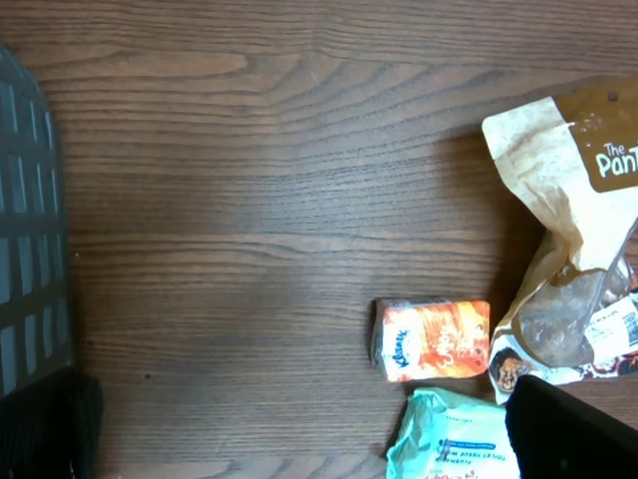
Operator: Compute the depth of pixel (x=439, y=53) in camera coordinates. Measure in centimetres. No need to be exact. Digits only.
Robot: 31
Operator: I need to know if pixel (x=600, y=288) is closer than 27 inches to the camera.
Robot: yes
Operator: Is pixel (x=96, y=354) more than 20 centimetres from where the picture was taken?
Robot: yes
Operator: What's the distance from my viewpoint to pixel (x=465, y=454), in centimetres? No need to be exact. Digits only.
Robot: 30
